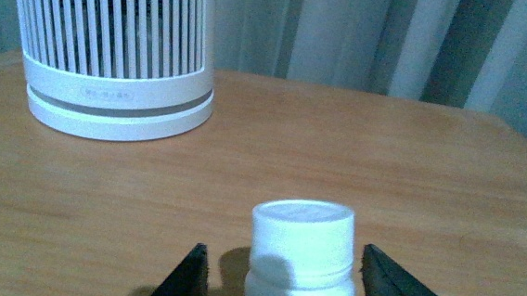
(1) Which way is the ribbed white cylinder at <111, 40> from the gripper, left or right?
A) left
B) right
Solution: A)
(2) How much further along its pointing direction must the tool tip go to reach the level of the ribbed white cylinder at <111, 40>?
A) 13.7 cm
B) 9.5 cm
Solution: A)
(3) Seen from my wrist camera, is the ribbed white cylinder at <111, 40> above or below my line, and how far?
A) up: 3.3 cm
B) down: 3.3 cm
Solution: A)
